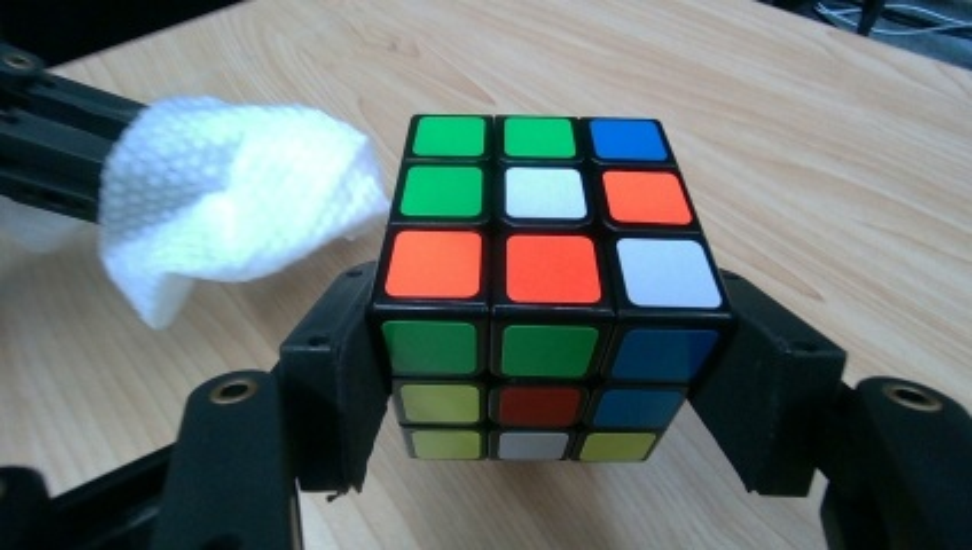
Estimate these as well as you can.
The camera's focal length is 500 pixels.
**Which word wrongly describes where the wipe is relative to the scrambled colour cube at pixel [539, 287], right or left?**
right

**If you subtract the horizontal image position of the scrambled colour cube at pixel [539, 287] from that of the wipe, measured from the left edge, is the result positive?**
no

